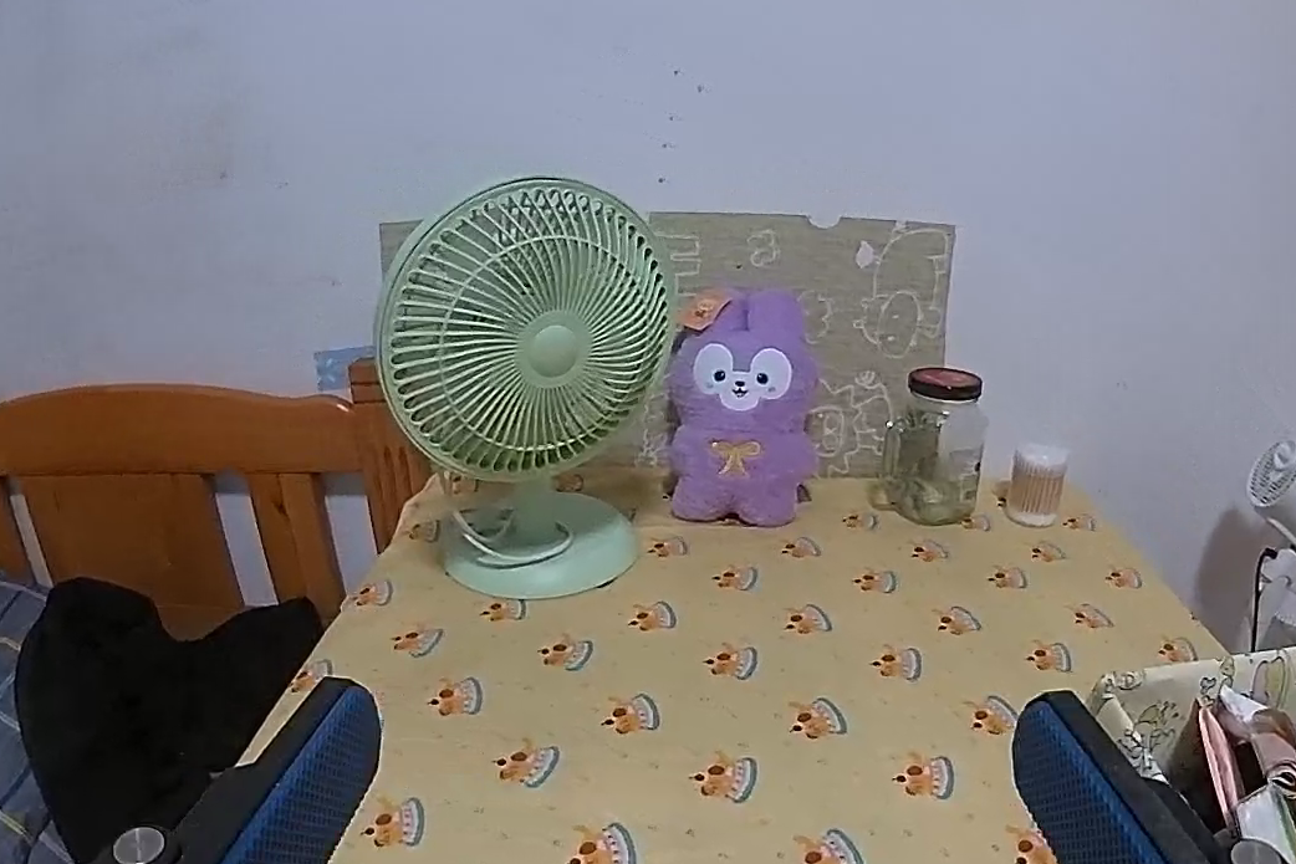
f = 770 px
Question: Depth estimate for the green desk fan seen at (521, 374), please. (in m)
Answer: 0.494 m

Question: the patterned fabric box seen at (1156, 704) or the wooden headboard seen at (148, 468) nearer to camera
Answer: The patterned fabric box

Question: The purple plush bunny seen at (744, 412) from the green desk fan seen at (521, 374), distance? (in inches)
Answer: 10.3 in

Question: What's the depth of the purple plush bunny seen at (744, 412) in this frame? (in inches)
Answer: 27.7 in

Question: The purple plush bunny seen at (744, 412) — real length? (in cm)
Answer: 22.6 cm

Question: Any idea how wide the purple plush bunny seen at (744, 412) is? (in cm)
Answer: 13.3 cm

